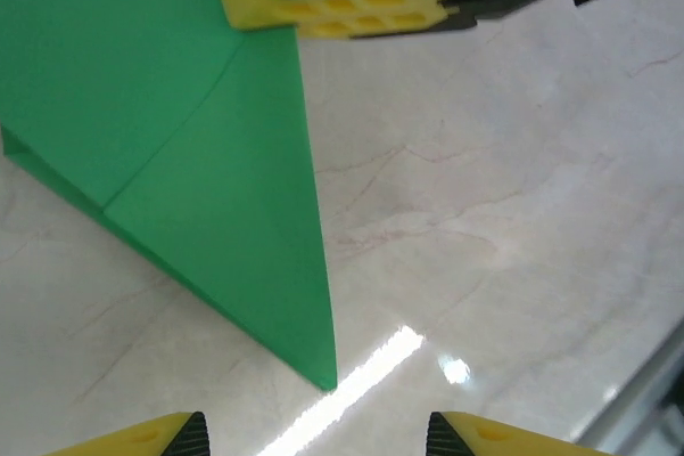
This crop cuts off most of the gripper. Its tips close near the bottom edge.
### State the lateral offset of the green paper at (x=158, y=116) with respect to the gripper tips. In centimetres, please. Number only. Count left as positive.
5.1

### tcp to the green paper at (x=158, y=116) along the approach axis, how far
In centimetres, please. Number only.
8.4

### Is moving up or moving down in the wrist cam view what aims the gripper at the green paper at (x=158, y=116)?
up

